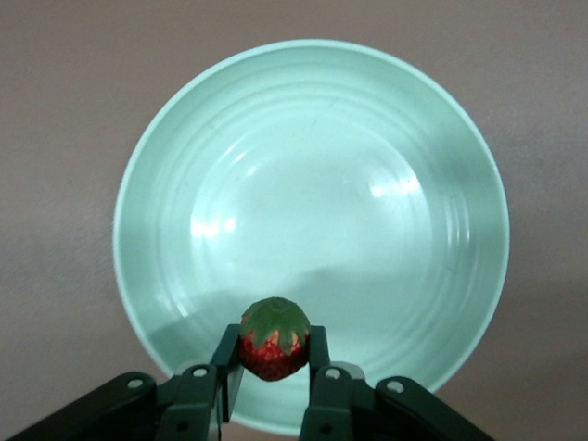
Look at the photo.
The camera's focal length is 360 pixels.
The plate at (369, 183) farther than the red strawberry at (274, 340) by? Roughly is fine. 6 centimeters
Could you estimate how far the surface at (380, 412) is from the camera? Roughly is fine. 10 centimeters
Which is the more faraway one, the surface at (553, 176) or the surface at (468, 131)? The surface at (553, 176)
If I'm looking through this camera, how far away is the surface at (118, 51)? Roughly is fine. 20 centimeters
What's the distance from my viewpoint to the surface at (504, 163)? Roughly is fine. 21 centimeters
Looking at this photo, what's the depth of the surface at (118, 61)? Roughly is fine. 20 centimeters
